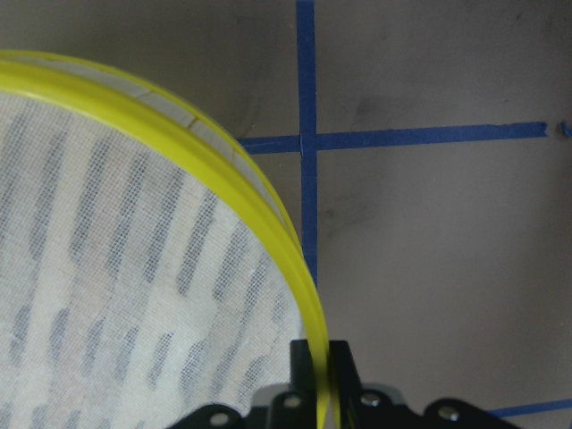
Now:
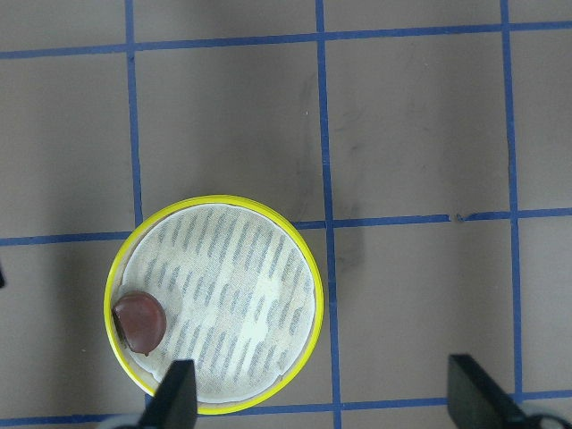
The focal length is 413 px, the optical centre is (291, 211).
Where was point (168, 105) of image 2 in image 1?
out of view
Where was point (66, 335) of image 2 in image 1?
out of view
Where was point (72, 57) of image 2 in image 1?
out of view
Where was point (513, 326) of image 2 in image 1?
out of view
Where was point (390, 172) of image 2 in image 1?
[446, 25]
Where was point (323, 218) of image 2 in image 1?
[295, 131]
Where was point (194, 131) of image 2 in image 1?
out of view
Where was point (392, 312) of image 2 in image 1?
[416, 299]
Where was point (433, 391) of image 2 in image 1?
hidden
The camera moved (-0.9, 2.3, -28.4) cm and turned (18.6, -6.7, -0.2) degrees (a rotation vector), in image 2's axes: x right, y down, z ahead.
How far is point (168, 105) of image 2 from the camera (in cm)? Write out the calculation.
Same point in image 1: out of view, so can't triangulate
Depth by eye ≈ 52.7 cm
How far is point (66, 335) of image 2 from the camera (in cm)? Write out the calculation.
Same point in image 1: out of view, so can't triangulate
Depth by eye ≈ 53.3 cm
